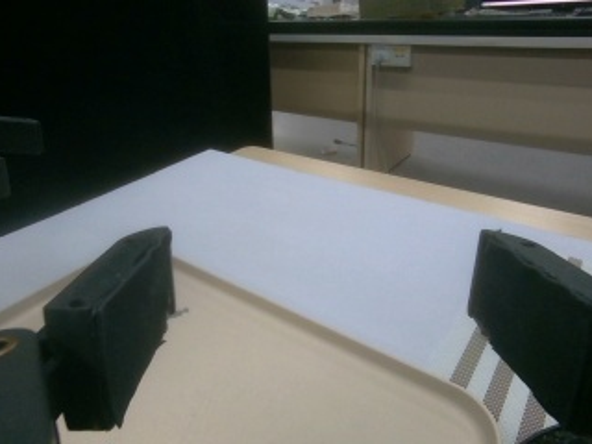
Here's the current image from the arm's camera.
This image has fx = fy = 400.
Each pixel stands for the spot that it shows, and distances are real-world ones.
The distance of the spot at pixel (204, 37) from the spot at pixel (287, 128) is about 1.58 metres.
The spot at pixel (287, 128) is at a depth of 2.86 metres.
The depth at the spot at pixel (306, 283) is 0.37 metres.
